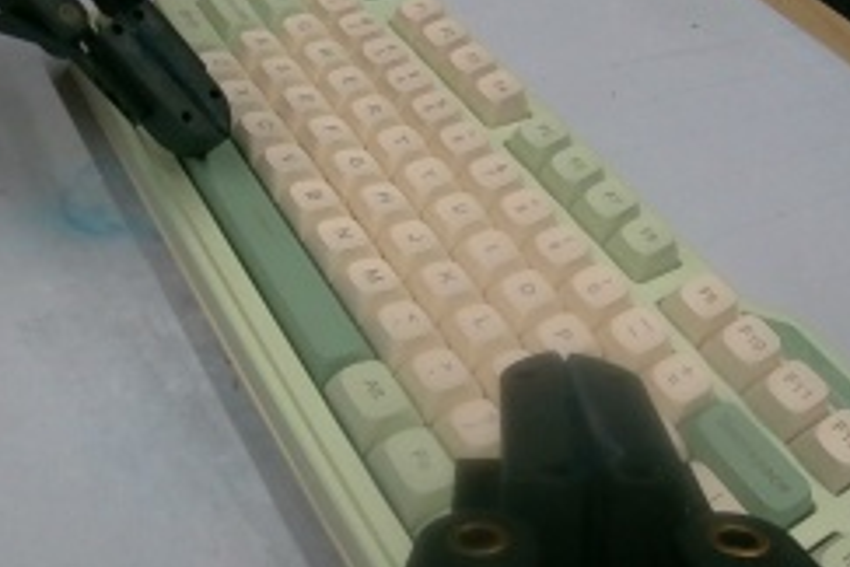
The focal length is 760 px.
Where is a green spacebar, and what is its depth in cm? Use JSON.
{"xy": [327, 337], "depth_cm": 20.2}
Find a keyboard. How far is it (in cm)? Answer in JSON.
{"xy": [414, 239], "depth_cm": 22.8}
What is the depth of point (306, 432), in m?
0.19
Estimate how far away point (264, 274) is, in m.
0.21
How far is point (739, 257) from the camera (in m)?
0.30
